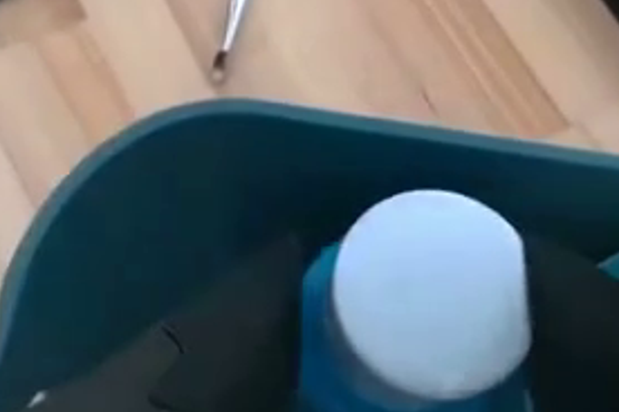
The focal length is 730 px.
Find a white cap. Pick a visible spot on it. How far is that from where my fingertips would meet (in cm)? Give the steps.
Where the fingertips would meet: pixel (421, 310), depth: about 10.9 cm
White cap: pixel (429, 281), depth: about 9.0 cm
Ahead = object depth - fingertip depth = 9.0 - 10.9 = -1.9 cm
Right of the fingertips: about -0.1 cm
Down from the fingertips: about -0.7 cm
Distance = sqrt(ahead^2 + right^2 + down^2) = sqrt((-1.9)^2 + (-0.1)^2 + (-0.7)^2) = 2.0 cm
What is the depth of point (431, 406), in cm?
9.1
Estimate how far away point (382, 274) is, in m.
0.09
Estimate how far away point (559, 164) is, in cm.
12.4
